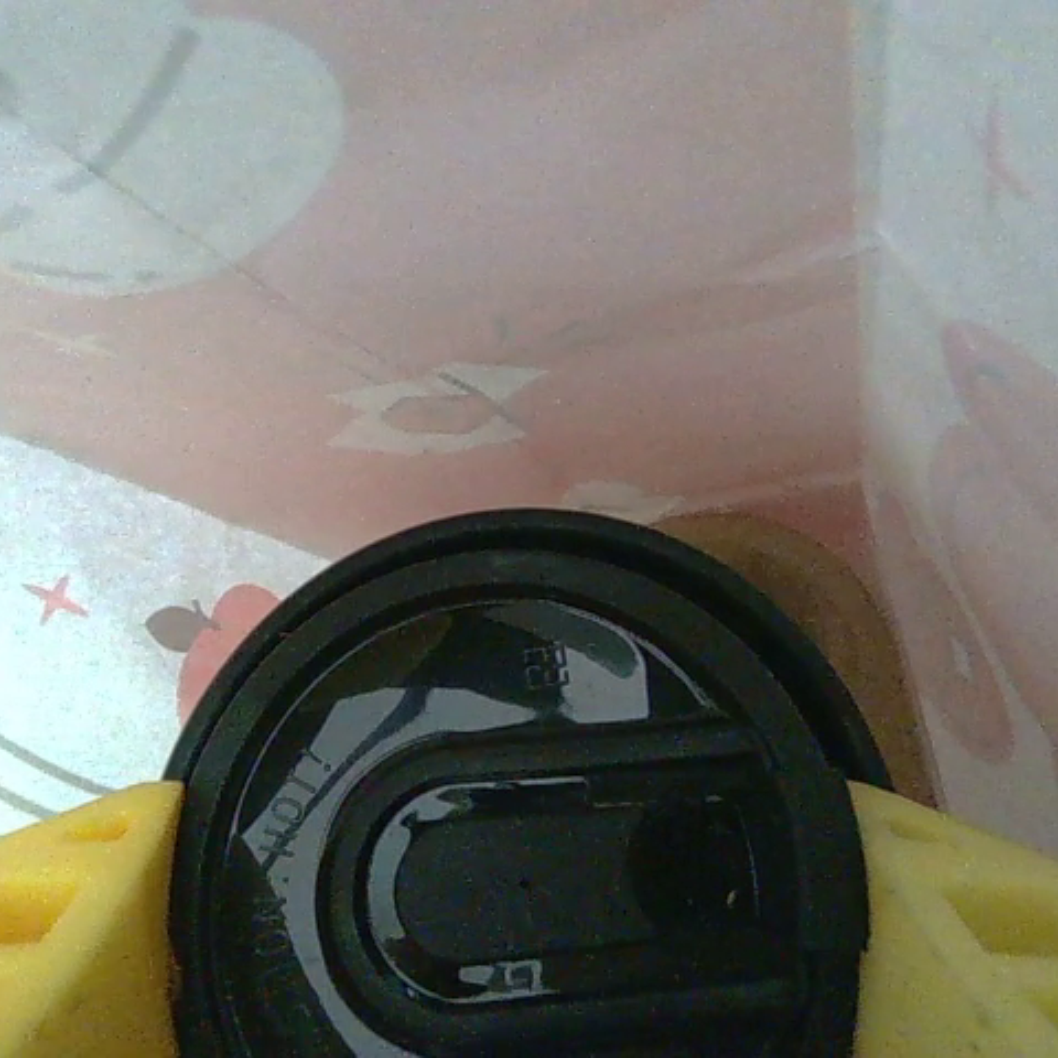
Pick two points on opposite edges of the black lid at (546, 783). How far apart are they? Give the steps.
True span ≈ 7.5 cm
Edge pixels: (188, 785), (887, 782)
Span in pixels = √((887 − 188)² + (785 − 782)²) = 699 px
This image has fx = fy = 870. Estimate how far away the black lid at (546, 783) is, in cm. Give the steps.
Distance = focal length × true span ÷ span in pixels = 870 × 7.5 ÷ 699 = 9.3 cm
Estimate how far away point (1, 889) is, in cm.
7.2
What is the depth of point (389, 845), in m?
0.09
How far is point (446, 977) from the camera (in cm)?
8.5
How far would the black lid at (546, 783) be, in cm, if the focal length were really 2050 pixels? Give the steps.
Distance = focal length × true span ÷ span in pixels = 2050 × 7.5 ÷ 699 = 22.0 cm
